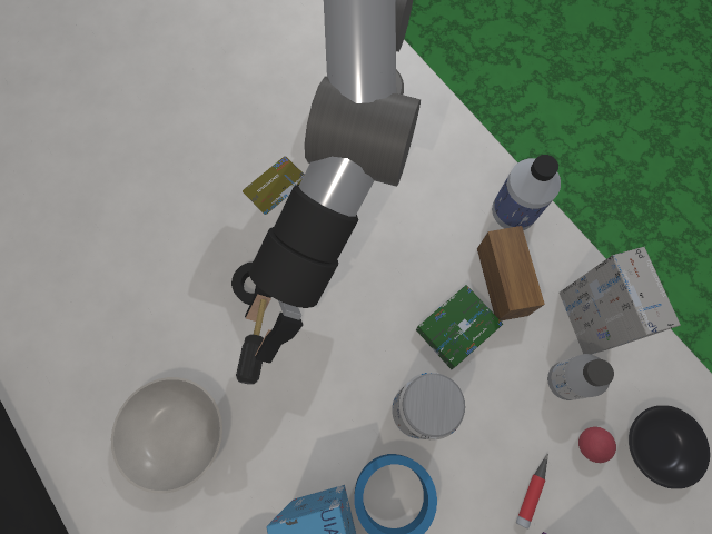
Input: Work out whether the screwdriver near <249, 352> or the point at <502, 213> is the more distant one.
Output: the point at <502, 213>
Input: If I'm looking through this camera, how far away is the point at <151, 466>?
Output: 65.9cm
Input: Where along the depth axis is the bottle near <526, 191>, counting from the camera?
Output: 66.8cm
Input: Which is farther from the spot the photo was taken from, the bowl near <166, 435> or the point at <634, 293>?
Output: the bowl near <166, 435>
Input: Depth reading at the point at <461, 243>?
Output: 75.9cm
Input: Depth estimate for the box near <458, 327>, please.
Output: 69.3cm
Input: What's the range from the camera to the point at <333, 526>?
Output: 46.2cm
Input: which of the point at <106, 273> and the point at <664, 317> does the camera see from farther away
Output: the point at <106, 273>
